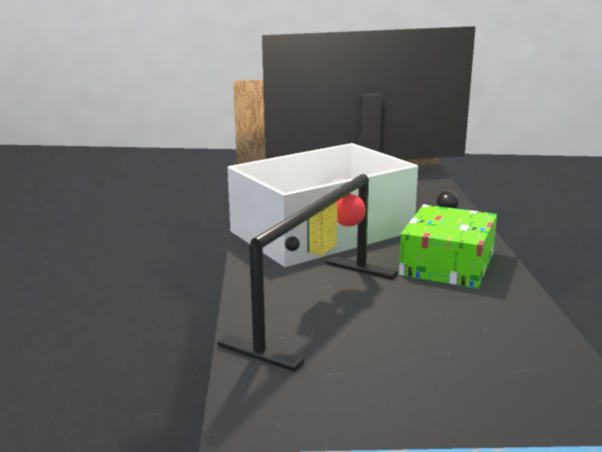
the sponge at pixel <323, 231> range from camera - 1.3 m.
range to the box at pixel <448, 246> - 1.4 m.
the ball at pixel <350, 210> depth estimate - 1.4 m.
the point at <308, 277> depth (from camera) - 1.5 m.
the point at <441, 137> camera distance - 2.0 m.
the point at <24, 318> depth beyond the point at <446, 353> - 1.4 m.
